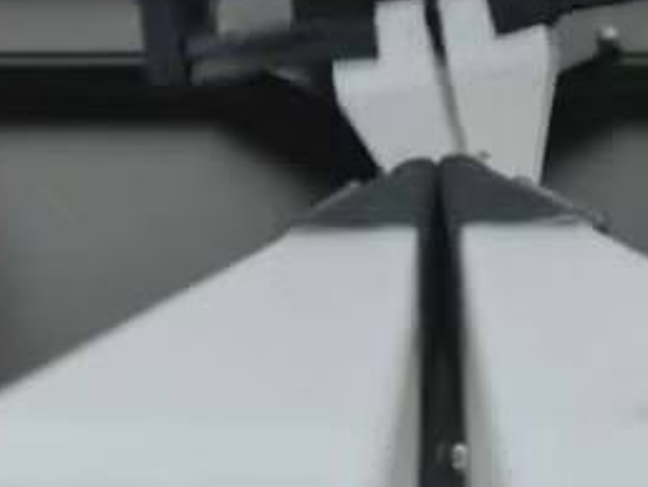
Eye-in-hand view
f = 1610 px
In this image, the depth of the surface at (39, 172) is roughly 0.73 metres.
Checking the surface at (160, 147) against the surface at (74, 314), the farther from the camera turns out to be the surface at (160, 147).
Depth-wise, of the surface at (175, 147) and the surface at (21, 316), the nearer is the surface at (21, 316).
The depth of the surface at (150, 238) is 0.69 metres.
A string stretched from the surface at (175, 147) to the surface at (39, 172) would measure 0.06 metres.
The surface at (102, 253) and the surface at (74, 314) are 0.04 metres apart.
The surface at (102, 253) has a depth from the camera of 0.68 metres.
